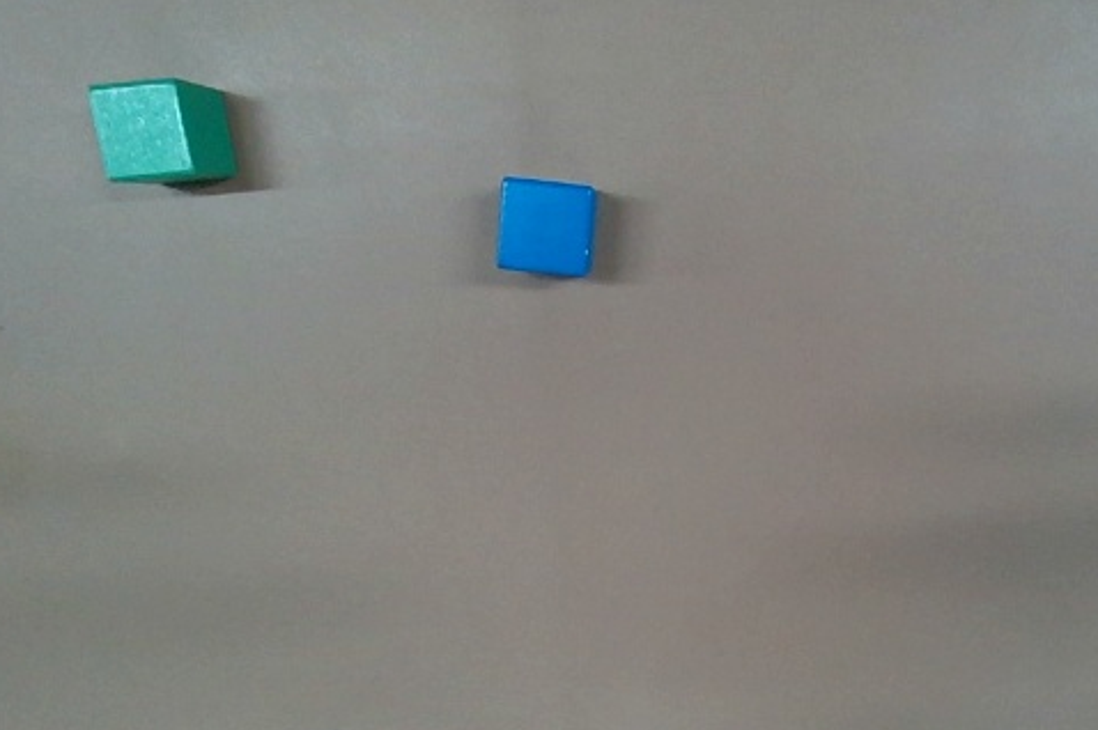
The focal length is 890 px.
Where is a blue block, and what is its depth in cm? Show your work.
Location: (547, 216)
Edge pixels: (543, 275), (550, 181)
Span in pixels = √((550 - 543)² + (275 - 181)²) = 94 px
Physical span ≈ 5.0 cm
Depth = focal length · physical span / span in pixels = 890 · 5.0 / 94 = 47.3 cm
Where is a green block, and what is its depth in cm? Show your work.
Location: (159, 127)
Edge pixels: (158, 79), (167, 182)
Span in pixels = √((167 - 158)² + (182 - 79)²) = 103 px
Physical span ≈ 5.3 cm
Depth = focal length · physical span / span in pixels = 890 · 5.3 / 103 = 45.8 cm
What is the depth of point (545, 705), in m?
0.606
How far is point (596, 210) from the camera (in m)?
0.488
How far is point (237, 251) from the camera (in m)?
0.533
